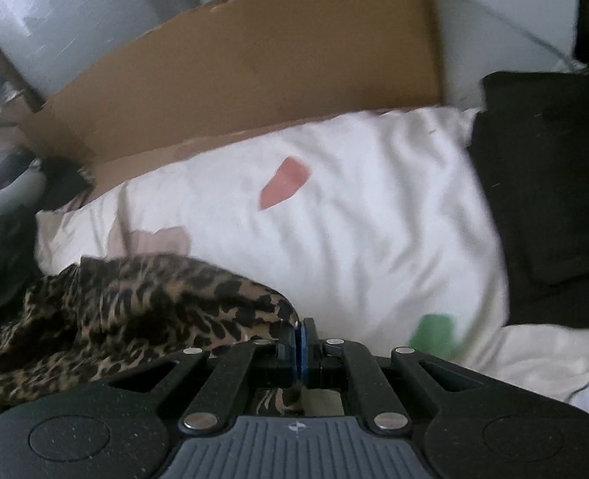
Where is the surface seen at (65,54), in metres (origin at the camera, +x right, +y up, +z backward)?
(-0.454, 0.374, -0.444)

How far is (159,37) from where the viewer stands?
1.225ft

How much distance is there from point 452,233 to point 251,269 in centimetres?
20.2

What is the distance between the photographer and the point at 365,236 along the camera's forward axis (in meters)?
0.305

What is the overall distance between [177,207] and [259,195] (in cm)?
13.5

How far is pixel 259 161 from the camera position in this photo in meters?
0.427

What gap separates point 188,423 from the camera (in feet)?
0.174

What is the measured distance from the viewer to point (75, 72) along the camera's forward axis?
47.9 cm

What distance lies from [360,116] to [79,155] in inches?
27.33

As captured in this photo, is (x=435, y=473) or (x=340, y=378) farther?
(x=340, y=378)

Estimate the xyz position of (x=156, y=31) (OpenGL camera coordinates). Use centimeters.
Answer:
(-19.8, 30.2, -36.6)

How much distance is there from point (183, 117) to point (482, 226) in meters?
0.482

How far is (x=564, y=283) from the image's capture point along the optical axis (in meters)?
0.188

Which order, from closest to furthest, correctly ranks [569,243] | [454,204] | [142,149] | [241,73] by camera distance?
[569,243] → [454,204] → [241,73] → [142,149]

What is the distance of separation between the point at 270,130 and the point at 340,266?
272 millimetres

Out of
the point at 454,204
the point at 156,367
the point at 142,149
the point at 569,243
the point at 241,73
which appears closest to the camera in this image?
the point at 156,367

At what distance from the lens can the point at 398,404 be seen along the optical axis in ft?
0.198

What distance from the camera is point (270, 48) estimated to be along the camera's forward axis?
35.4 centimetres

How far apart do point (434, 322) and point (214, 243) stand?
0.255 meters

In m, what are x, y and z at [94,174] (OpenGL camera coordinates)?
(-0.483, 0.160, -0.666)

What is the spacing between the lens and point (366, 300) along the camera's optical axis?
0.267 m

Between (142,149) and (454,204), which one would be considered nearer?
(454,204)
